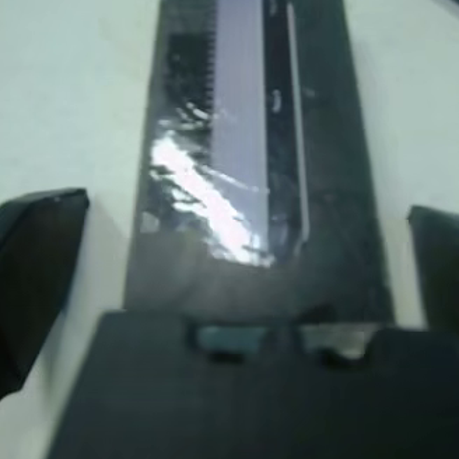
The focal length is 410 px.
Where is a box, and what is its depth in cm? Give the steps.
Location: (256, 228)
Opposite edges: (144, 138), (366, 149)
Size in pixels = √((366 − 144)² + (149 − 138)²) = 222 px
True size ≈ 5.4 cm
Depth = focal length × true size / size in pixels = 410 × 5.4 / 222 = 10.0 cm
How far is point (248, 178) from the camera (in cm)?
9.6
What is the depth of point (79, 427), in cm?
4.5
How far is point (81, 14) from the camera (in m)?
0.15
